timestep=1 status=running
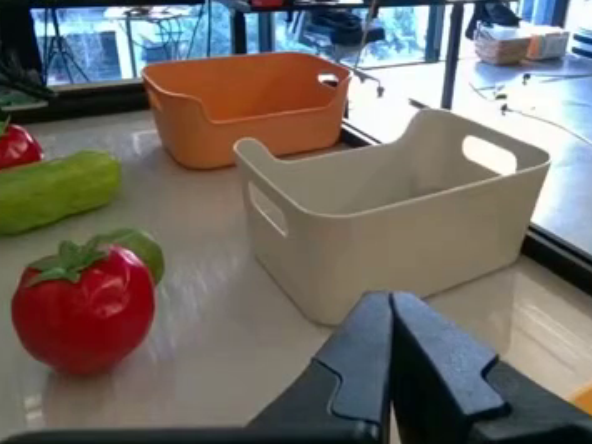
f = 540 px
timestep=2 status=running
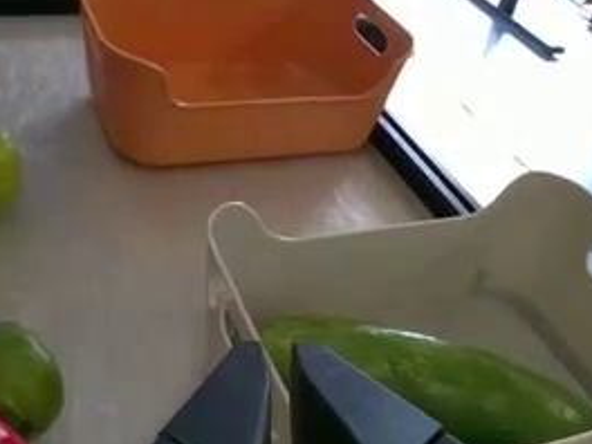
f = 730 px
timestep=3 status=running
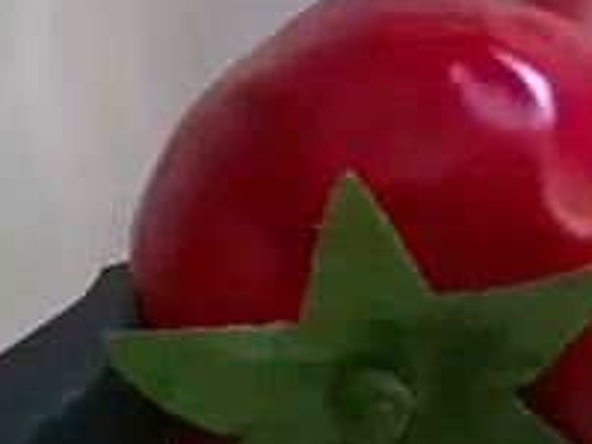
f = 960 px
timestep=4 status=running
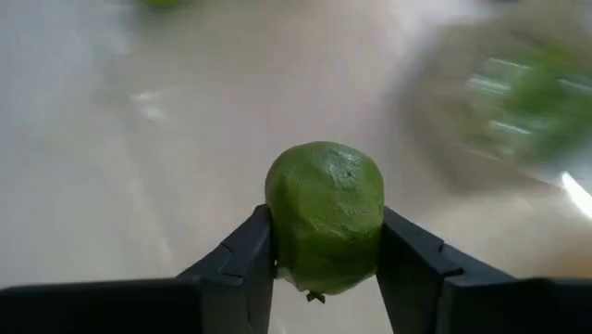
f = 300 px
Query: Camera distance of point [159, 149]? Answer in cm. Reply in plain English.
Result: It's 21.8 cm away.
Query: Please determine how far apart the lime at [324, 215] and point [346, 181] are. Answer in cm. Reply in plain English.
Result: Somewhere around 1.3 cm.
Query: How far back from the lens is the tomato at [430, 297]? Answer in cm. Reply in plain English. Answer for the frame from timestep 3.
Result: 8.3 cm from the camera.
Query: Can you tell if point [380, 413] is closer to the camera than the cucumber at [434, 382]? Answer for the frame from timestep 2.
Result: yes
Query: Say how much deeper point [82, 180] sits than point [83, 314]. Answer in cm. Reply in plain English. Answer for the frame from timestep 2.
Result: 8.3 cm more distance.
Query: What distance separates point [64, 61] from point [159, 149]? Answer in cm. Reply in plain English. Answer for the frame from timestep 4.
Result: Close to 10.1 cm.
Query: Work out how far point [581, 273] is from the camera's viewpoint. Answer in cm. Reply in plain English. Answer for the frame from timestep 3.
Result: 8.2 cm or so.
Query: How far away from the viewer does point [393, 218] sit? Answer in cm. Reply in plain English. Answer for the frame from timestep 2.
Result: Maybe 45.7 cm.
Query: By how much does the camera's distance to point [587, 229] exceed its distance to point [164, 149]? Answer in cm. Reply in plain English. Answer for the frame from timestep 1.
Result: Approximately 156.0 cm.
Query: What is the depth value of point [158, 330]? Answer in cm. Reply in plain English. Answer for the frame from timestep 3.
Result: 9.2 cm.
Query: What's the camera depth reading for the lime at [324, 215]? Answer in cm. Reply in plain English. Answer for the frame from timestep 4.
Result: The camera is 8.4 cm from the lime at [324, 215].
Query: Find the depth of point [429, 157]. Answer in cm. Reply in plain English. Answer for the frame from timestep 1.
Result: 45.7 cm from the camera.
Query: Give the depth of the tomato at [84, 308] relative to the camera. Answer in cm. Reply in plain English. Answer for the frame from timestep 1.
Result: Looks like 27.0 cm.
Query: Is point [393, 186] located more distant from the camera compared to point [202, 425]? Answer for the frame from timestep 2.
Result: yes
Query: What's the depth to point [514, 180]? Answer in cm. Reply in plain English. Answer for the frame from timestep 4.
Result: Close to 26.2 cm.
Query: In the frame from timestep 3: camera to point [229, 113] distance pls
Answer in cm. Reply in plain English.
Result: Roughly 9.3 cm.
